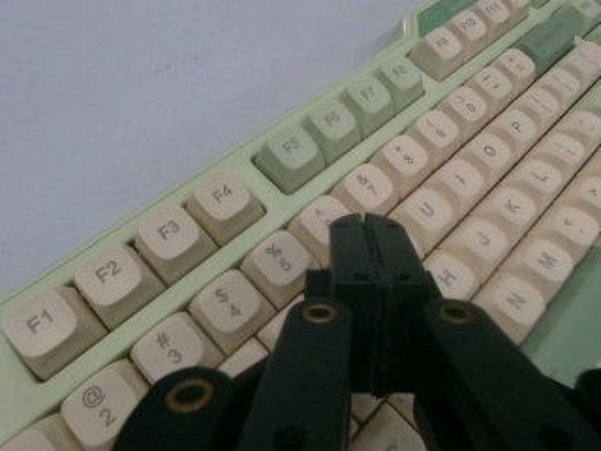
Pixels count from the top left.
**How far does the camera sit from pixel (12, 363)? Answer in a sentence.**
Its depth is about 10.8 centimeters.

**Camera-to-pixel (365, 128) range? Tell me briefly.**
Around 14.8 centimeters.

**Give the depth of pixel (138, 384) relative to the camera. Tell me briefly.**
Approximately 10.3 centimeters.

